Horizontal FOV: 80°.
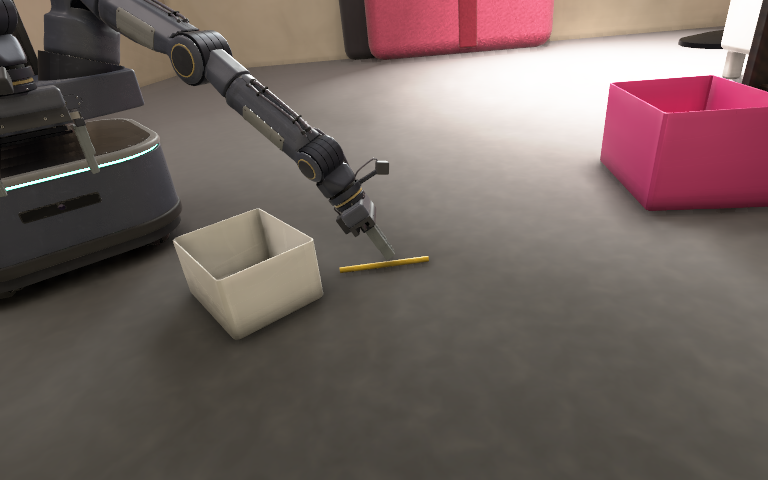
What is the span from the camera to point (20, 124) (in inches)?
25.05

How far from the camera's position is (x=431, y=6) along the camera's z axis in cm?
363.1

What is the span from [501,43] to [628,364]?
3.589 m

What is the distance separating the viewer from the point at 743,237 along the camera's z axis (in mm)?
906

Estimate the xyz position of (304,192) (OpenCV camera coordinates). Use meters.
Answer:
(-0.232, -0.139, 1.348)

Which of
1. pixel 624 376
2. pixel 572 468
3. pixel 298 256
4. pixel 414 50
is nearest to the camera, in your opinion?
pixel 572 468

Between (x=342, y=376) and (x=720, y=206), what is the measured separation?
35.86 inches

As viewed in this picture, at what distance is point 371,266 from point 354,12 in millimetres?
3600

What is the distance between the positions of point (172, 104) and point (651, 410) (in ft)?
10.192

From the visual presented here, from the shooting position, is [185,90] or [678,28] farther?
[678,28]

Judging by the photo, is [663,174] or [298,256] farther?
[663,174]

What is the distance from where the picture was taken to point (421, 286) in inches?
33.87

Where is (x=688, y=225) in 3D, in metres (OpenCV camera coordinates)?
(0.638, -0.030, 0.968)

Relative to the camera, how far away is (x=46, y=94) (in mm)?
643

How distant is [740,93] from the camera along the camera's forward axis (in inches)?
43.31

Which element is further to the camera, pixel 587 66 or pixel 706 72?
pixel 587 66

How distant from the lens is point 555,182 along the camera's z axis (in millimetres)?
1239

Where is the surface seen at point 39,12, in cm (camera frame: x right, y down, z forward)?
(-218.5, -144.3, 293.1)

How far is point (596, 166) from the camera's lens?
1.314 metres

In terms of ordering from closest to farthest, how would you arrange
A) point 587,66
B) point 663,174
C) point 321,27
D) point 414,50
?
point 663,174 → point 587,66 → point 414,50 → point 321,27

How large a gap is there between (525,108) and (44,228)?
1.760m

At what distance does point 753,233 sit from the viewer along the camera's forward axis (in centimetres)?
91.6

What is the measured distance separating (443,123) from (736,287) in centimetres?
130.3
